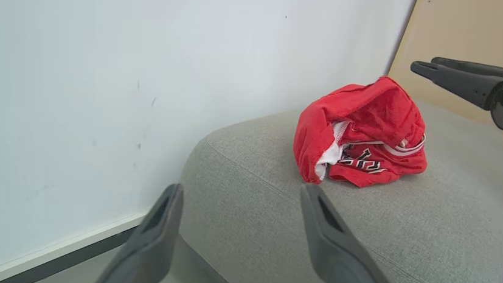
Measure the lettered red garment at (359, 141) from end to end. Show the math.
Real size ≈ 16.8 cm
Endpoints: (346, 85), (370, 184)
Size in pixels = √((370 − 346)² + (184 − 85)²) = 102 px
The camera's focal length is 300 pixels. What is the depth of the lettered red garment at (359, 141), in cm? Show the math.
Depth = focal length × real size ÷ size in pixels = 300 × 16.8 ÷ 102 = 49.4 cm
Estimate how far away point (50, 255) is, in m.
0.574
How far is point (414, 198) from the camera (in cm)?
45.8
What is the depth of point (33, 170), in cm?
48.7
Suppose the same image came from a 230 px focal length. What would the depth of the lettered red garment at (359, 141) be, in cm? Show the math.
Depth = focal length × real size ÷ size in pixels = 230 × 16.8 ÷ 102 = 37.9 cm
